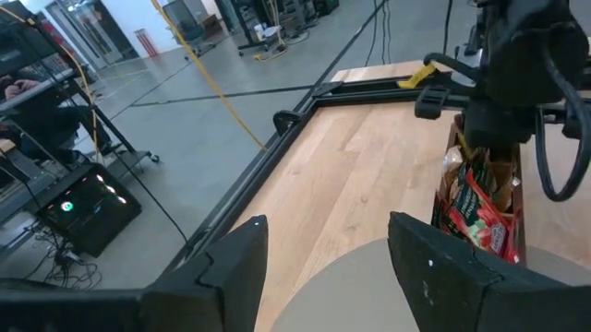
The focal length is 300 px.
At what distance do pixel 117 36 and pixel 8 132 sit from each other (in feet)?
14.442

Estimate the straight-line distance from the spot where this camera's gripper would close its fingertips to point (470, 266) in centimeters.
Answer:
5.3

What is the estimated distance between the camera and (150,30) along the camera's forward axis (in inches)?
229.39

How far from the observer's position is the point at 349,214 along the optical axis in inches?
16.82

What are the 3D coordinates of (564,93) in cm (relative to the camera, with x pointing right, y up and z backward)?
(19.0, 5.4, -21.1)

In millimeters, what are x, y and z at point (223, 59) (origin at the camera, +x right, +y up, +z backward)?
(-1228, 1817, -4942)

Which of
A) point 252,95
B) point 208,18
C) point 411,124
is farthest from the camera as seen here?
point 208,18

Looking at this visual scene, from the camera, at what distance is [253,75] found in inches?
149.97

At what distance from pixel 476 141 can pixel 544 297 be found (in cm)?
29.5

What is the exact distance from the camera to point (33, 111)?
2320 mm

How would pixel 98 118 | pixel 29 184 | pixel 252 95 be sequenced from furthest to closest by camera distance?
pixel 252 95 > pixel 98 118 > pixel 29 184

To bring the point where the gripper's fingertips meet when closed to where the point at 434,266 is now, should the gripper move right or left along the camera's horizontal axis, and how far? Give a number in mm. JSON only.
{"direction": "right", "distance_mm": 24}

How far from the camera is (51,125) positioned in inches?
95.95

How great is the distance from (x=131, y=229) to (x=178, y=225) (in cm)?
45.0

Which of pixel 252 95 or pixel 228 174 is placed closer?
pixel 228 174

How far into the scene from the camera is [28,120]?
2.290m

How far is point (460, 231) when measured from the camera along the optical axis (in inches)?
10.06

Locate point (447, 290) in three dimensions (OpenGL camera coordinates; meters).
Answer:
(0.035, -0.029, -0.070)

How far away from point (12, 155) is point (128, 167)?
0.818 m

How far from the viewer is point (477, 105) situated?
301mm

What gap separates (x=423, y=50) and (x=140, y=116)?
3685 millimetres

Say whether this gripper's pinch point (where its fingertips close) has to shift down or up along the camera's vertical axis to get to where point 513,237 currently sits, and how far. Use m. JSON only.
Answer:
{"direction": "down", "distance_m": 0.042}

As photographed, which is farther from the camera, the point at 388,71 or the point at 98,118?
the point at 98,118

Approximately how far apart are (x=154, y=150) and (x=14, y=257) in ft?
4.536

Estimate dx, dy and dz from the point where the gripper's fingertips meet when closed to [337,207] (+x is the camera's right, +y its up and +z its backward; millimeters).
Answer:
(48, -39, -335)

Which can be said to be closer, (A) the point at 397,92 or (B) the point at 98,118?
(A) the point at 397,92

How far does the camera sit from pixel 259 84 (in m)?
3.467
